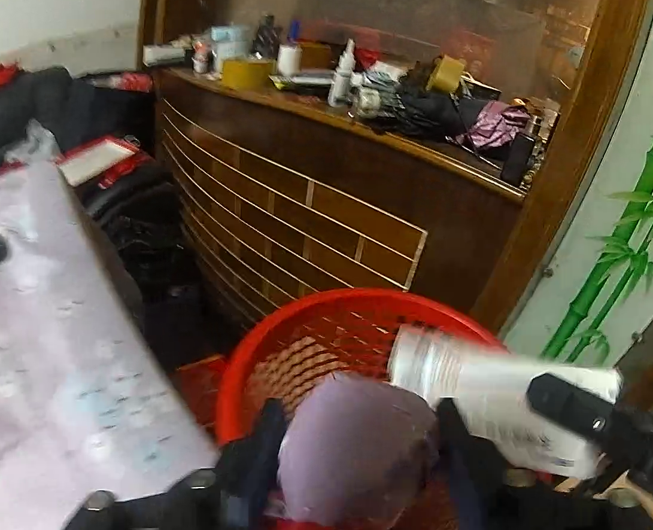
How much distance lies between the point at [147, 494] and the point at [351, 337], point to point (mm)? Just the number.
192
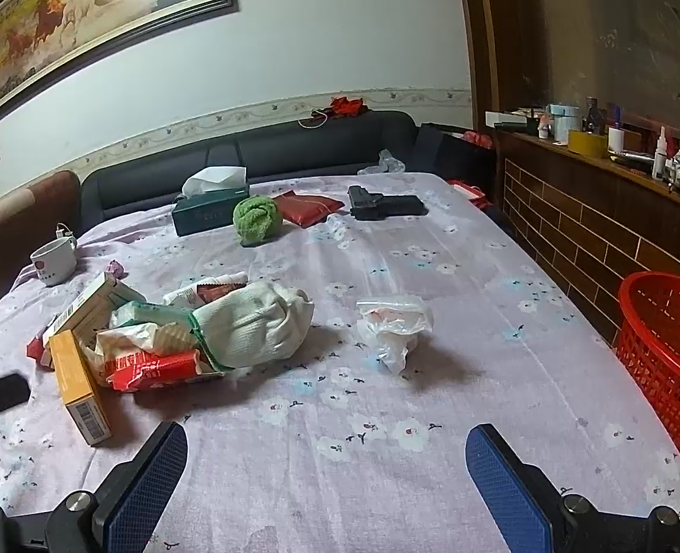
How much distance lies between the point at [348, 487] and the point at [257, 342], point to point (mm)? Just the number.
127
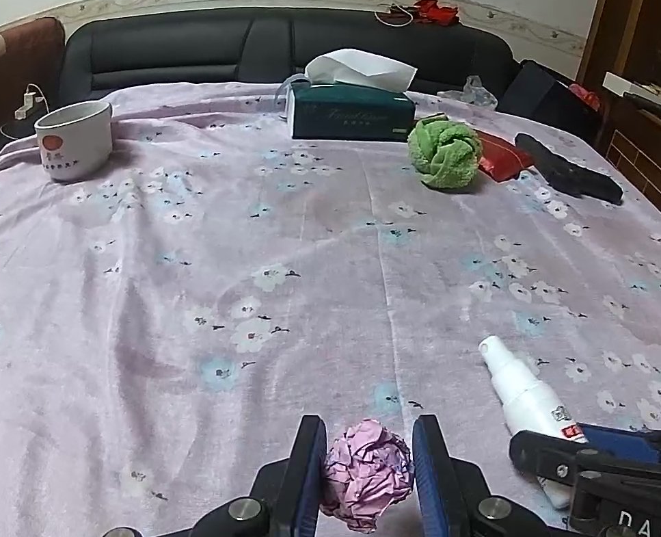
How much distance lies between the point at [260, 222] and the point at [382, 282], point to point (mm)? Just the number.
111
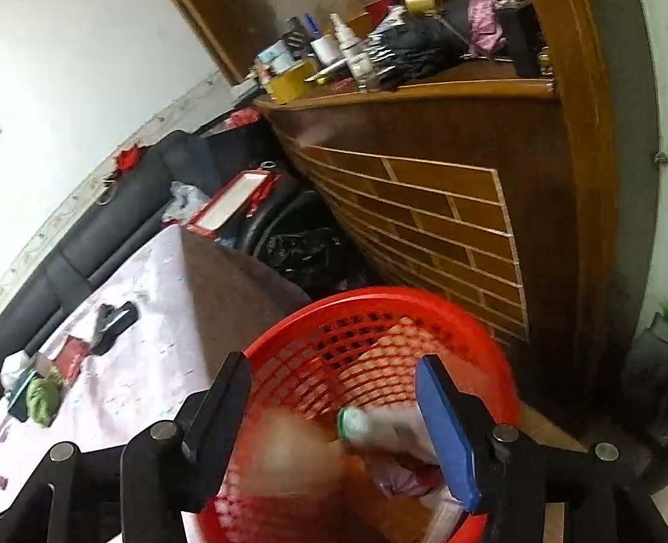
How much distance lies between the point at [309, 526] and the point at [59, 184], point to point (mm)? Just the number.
1937
